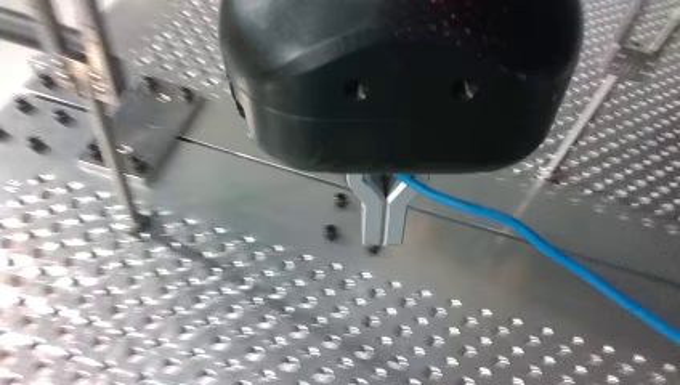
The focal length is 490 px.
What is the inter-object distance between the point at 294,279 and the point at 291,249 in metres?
0.023

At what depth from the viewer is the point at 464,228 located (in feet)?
1.170

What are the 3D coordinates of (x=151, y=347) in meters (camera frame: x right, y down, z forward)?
(-0.105, 0.079, 0.268)

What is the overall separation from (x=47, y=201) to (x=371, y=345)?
0.738 ft

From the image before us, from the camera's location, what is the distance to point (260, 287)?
301 millimetres

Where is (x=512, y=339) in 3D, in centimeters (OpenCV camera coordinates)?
(10.5, 8.5, 30.6)

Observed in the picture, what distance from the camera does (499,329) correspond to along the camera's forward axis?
0.311 meters

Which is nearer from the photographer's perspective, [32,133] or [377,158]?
[377,158]

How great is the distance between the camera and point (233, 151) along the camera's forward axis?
0.367 metres

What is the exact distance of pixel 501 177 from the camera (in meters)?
0.397

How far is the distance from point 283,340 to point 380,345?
0.058m

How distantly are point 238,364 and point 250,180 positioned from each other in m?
0.134

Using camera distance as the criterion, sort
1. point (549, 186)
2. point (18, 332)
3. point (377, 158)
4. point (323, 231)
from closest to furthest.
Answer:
point (377, 158), point (18, 332), point (323, 231), point (549, 186)

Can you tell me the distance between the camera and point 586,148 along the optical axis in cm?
43.7

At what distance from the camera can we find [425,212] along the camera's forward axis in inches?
14.23

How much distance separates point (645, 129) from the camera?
470mm

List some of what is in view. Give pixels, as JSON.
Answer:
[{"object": "blue cable", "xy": [554, 254]}]

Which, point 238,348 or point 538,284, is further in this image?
point 538,284
